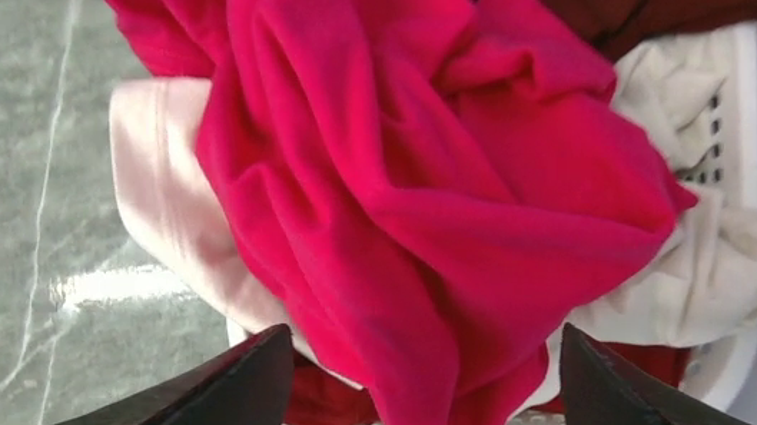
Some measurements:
Looking at this image, if the gripper moves 2 inches forward, will the fingertips travel beyond the cloth at (379, 118)? (yes/no) No
is the robot hand on the right or left of the cloth at (379, 118) in this shot? Right
